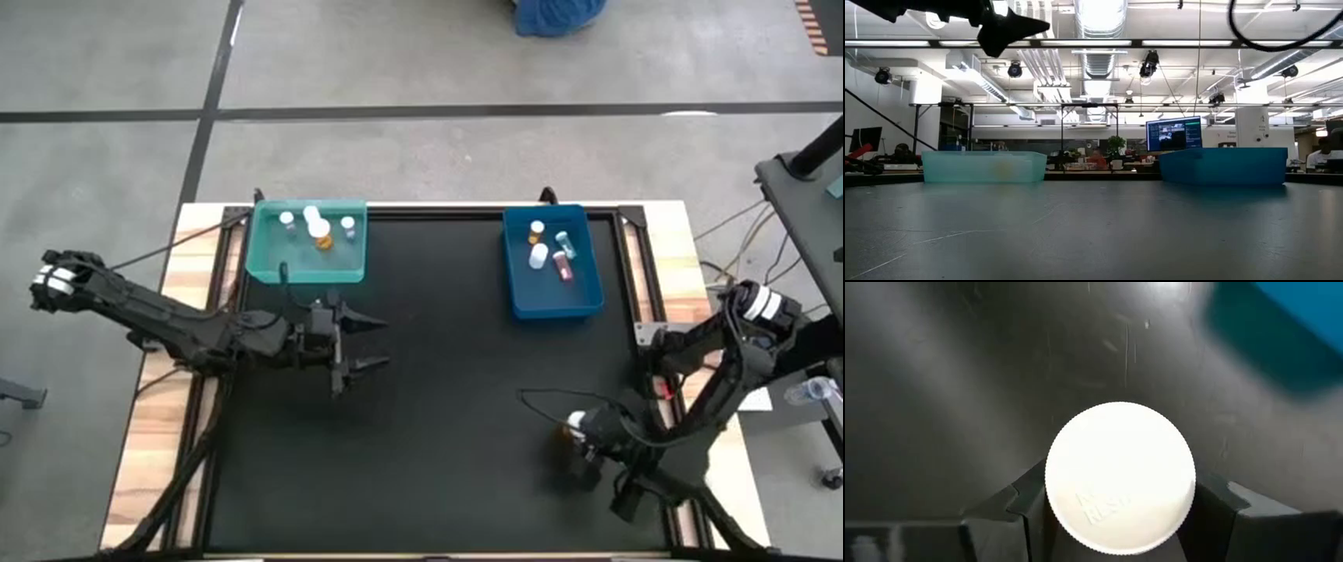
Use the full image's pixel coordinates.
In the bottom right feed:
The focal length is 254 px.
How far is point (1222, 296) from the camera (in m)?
0.23
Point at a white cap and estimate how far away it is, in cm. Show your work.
Position in the image: (1078, 515)
Endpoints: (1045, 478), (1195, 478)
Apparent size = 1195 - 1045 = 150 px
Real size ≈ 4.4 cm
Depth = focal length × real size / apparent size = 254 × 4.4 / 150 = 7.5 cm
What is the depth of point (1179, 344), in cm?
20.6
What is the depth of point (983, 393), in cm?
18.5
